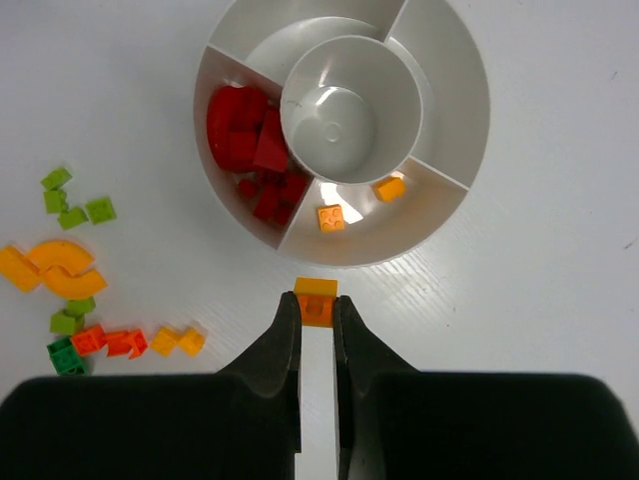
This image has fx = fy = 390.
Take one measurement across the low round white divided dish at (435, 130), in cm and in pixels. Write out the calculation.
Physical size ≈ 14.8 cm
Opposite edges: (195, 133), (487, 133)
Size in pixels = 487 − 195 = 292 px
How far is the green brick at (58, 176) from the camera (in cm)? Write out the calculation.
Physical size ≈ 1.8 cm
Opposite edges: (45, 187), (67, 171)
Size in pixels = √((67 − 45)² + (187 − 171)²) = 27 px
Depth = focal length × physical size ÷ size in pixels = 390 × 1.8 ÷ 27 = 26.0 cm
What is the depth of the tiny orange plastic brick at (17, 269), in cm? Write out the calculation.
Physical size ≈ 1.8 cm
Opposite edges: (9, 279), (26, 260)
Size in pixels = √((26 − 9)² + (279 − 260)²) = 25 px
Depth = focal length × physical size ÷ size in pixels = 390 × 1.8 ÷ 25 = 28.1 cm
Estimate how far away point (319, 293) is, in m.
0.144
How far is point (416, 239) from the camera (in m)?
0.209
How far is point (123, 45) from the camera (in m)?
0.259
